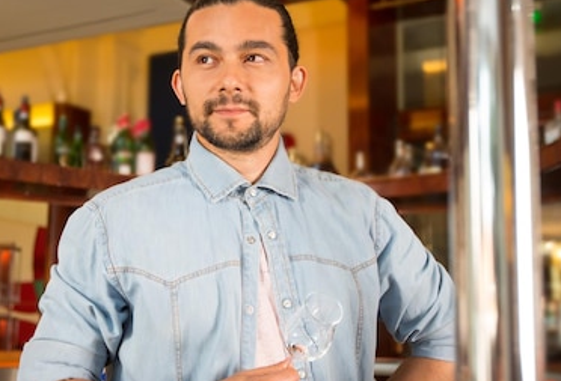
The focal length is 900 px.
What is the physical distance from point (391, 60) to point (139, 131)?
158cm

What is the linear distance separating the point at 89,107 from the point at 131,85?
369 millimetres

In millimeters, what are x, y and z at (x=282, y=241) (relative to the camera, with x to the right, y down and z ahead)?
(3, 63, 1094)

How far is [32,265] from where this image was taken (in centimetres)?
265

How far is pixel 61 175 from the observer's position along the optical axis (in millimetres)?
2750

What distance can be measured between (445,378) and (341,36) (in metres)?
4.47

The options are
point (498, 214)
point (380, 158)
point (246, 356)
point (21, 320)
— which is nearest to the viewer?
point (498, 214)

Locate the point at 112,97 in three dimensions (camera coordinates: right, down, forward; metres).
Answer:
(-1.21, -0.67, 6.38)

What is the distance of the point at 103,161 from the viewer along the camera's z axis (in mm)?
4055

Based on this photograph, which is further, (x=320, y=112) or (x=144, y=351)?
(x=320, y=112)

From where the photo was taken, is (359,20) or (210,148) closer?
(210,148)

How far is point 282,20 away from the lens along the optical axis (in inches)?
42.0

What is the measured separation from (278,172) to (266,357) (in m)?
0.24

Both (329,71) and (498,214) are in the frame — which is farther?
(329,71)

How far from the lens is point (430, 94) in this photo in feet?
15.9

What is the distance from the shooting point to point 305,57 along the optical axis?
546cm

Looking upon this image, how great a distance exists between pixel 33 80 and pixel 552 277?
13.1 ft

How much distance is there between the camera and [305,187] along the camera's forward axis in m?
1.16

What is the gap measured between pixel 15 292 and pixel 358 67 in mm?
2500

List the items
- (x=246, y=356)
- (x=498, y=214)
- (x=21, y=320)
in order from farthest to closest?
(x=21, y=320) > (x=246, y=356) > (x=498, y=214)

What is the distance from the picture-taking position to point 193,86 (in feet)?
3.39

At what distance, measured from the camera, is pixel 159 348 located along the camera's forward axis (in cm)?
104

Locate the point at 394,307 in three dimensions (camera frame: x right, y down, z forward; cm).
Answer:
(14, 15, 113)
